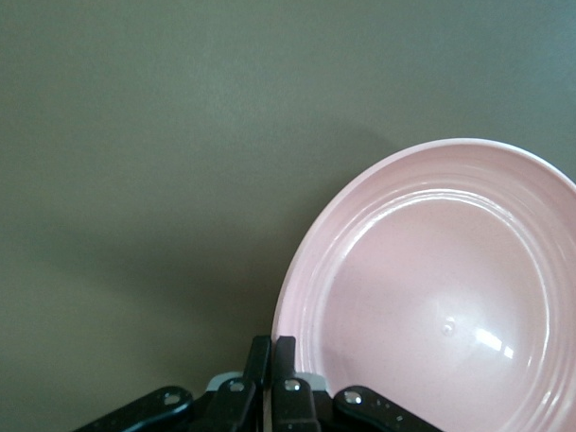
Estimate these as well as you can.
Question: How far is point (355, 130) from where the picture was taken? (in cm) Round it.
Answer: It's roughly 23 cm from the lens.

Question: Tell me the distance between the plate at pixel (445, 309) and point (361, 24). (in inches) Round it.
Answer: That's roughly 7 in.

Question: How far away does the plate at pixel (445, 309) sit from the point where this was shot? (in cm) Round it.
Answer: Roughly 18 cm from the viewpoint.

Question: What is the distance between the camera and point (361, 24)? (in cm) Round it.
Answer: The depth is 23 cm.

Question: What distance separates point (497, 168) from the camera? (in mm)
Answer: 162 mm or so.

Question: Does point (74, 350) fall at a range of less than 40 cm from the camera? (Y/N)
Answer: Y

